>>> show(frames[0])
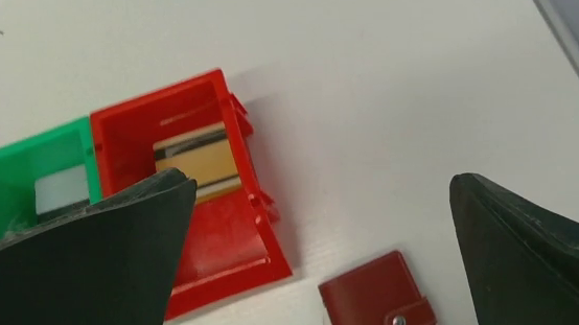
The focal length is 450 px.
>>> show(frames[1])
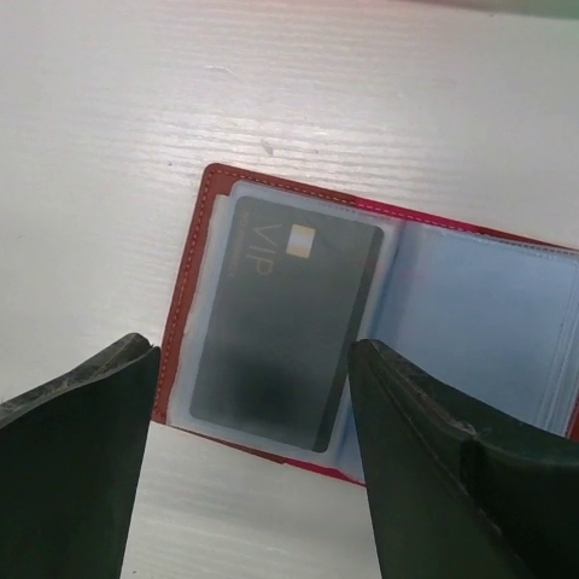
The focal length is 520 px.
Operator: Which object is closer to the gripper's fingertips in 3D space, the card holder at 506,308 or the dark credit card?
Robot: the dark credit card
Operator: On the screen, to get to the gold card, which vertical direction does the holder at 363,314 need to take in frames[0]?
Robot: up
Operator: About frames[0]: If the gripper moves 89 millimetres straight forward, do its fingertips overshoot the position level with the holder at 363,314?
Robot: yes
